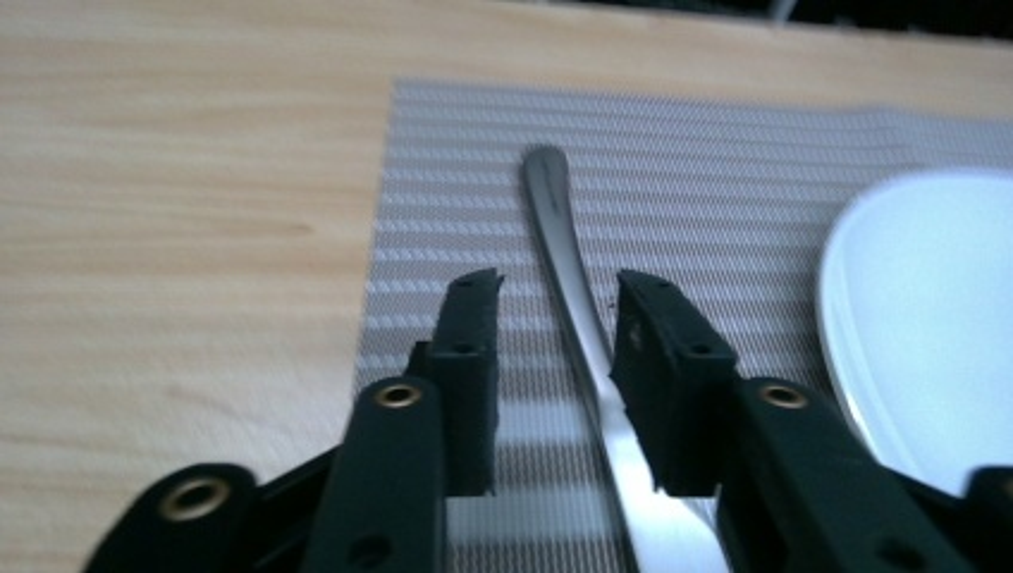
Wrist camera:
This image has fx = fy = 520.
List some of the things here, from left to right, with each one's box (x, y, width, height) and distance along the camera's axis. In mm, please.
- gray woven placemat: [356, 81, 657, 492]; 197 mm
- silver metal knife: [521, 146, 208, 427]; 121 mm
- white plate: [817, 170, 196, 324]; 174 mm

